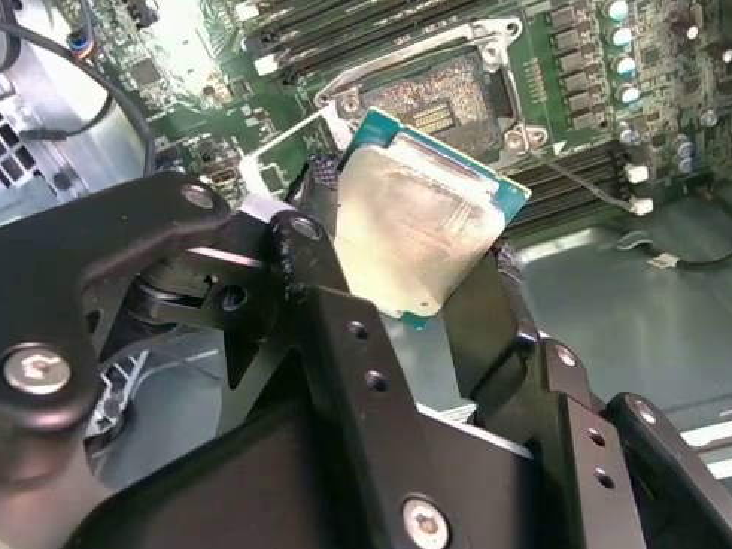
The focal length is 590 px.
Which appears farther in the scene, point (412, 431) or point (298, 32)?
point (298, 32)

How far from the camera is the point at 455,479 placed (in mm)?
79

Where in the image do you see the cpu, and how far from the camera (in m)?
(419,234), 0.146 m

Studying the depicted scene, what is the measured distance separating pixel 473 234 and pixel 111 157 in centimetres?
24.9

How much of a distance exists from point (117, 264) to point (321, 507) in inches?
1.68

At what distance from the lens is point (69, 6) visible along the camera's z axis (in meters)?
0.27

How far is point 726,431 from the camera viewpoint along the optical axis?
204mm

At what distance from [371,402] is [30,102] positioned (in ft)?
1.01

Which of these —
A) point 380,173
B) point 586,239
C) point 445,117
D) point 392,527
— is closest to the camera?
point 392,527

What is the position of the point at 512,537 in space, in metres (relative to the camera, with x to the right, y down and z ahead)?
(0.018, 0.033, 0.075)

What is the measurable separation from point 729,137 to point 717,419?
0.519 feet

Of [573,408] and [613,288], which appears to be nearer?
[573,408]

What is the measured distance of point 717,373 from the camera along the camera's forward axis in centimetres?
23.3

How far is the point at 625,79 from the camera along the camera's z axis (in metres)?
0.28

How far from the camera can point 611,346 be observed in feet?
0.86

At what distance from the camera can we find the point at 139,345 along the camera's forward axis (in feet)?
0.32

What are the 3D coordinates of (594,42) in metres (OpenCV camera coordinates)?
(0.106, -0.107, 0.272)

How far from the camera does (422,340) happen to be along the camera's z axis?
0.31 m
